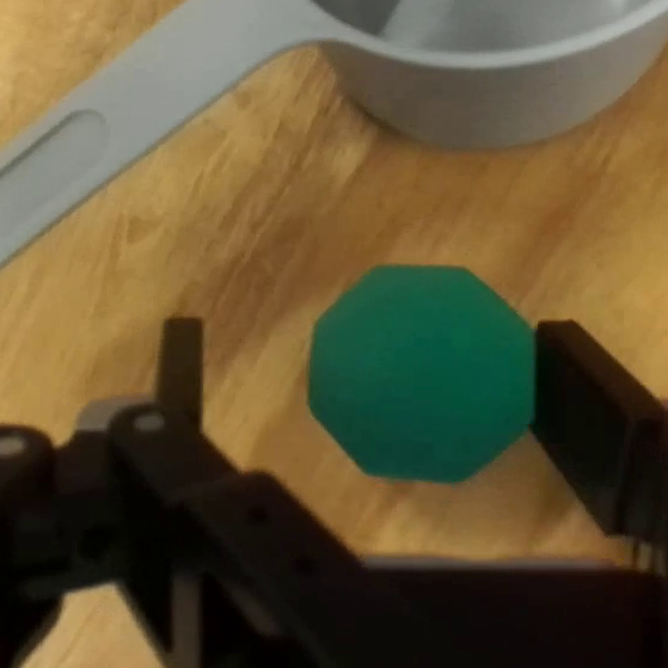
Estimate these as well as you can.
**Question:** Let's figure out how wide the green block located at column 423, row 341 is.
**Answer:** 0.037 metres

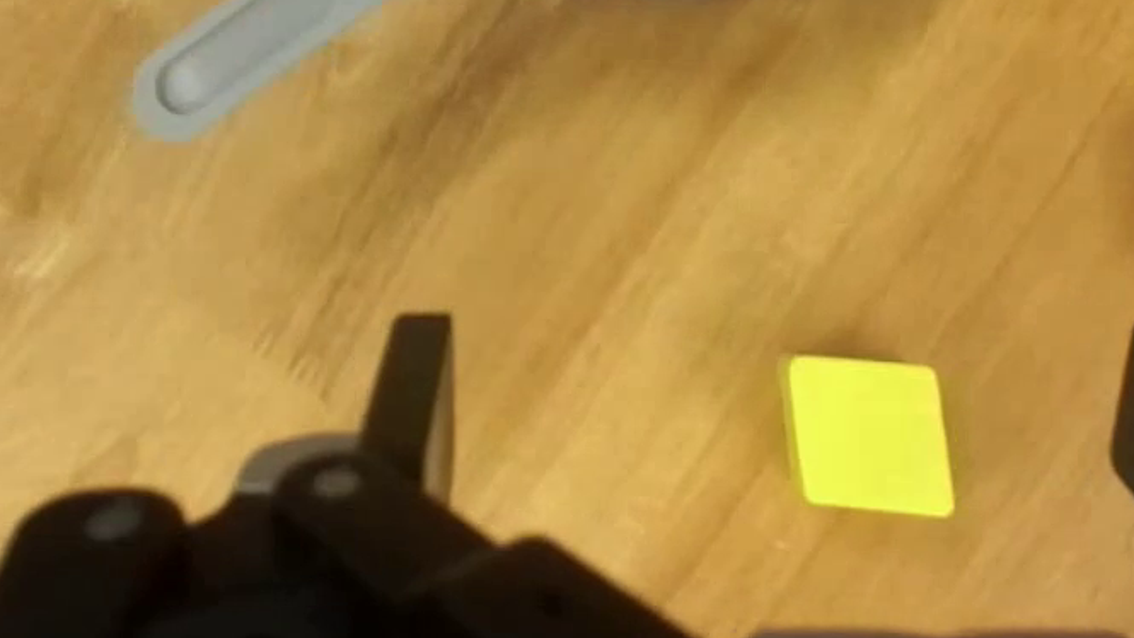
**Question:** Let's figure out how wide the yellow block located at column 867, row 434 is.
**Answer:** 0.029 metres

